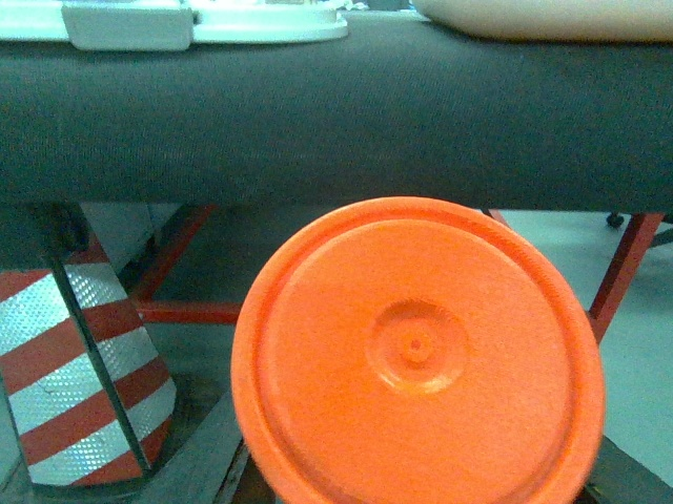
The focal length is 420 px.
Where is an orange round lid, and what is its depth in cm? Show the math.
Location: (416, 364)
Opposite edges: (233, 350), (596, 350)
Size in pixels = 596 - 233 = 363 px
True size ~ 5.4 cm
Depth = focal length * true size / size in pixels = 420 * 5.4 / 363 = 6.2 cm
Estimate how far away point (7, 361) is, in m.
0.61
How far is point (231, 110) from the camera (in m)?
0.20
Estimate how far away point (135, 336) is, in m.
0.73
